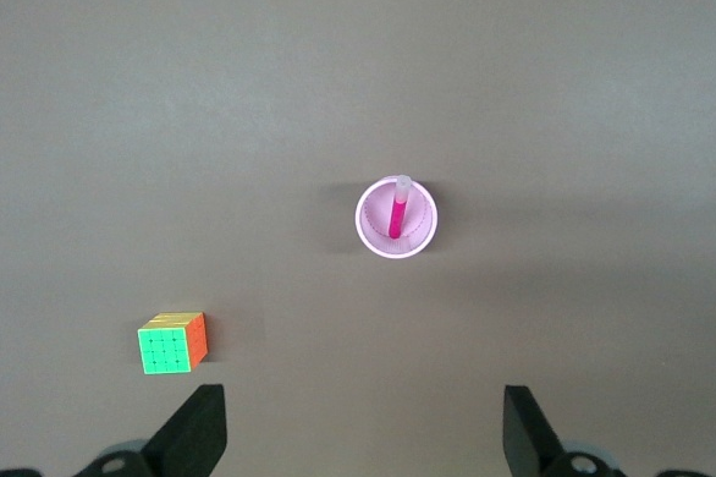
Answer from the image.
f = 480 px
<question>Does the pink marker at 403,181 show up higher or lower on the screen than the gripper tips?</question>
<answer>higher</answer>
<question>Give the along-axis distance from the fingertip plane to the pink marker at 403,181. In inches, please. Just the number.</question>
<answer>13.9</answer>
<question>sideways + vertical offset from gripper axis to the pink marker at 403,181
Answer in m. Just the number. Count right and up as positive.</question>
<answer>[+0.019, +0.089]</answer>
